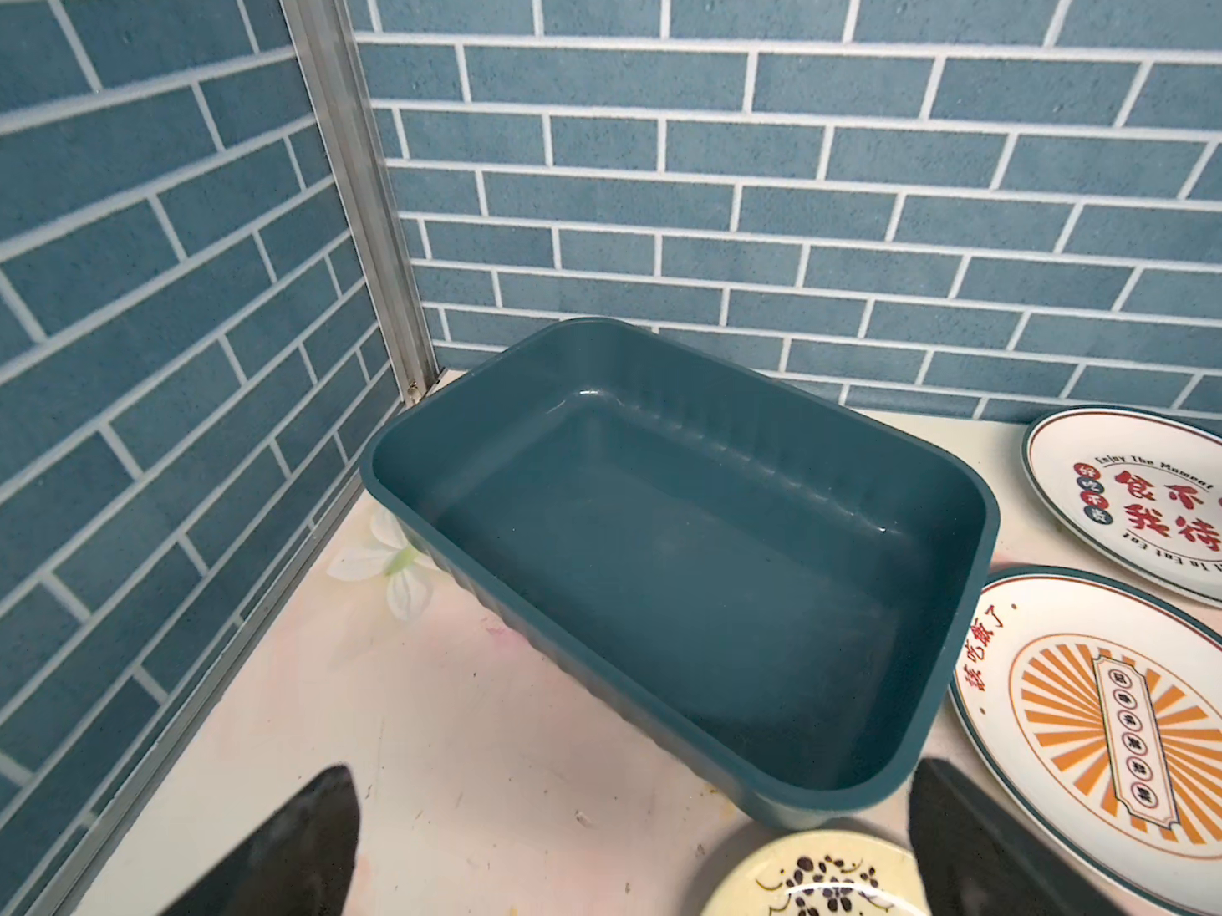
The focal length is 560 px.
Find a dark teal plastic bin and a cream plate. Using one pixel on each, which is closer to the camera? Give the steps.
Dark teal plastic bin: pixel (732, 548), depth ≈ 39.4 cm
Cream plate: pixel (1150, 746), depth ≈ 30.4 cm
Compare the depths: 30.4 < 39.4
Closer: cream plate
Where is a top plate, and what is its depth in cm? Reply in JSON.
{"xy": [1195, 510], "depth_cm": 43.1}
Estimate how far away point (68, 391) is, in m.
0.289
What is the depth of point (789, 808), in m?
0.218
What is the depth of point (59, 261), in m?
0.281
